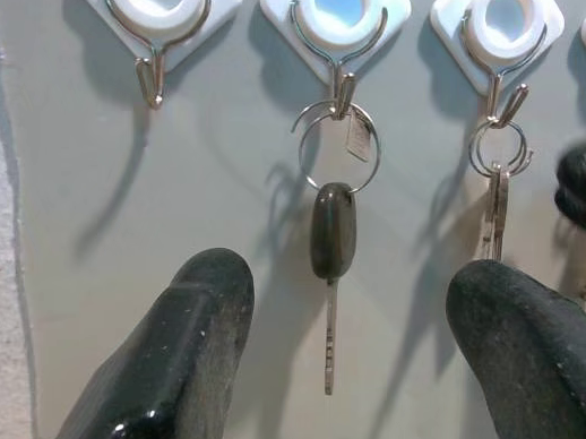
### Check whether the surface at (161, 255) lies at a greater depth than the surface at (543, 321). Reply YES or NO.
YES

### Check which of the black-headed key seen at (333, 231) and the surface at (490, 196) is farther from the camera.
The surface at (490, 196)

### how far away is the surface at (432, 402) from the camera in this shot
20.0 centimetres

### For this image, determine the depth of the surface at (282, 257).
17.7 centimetres

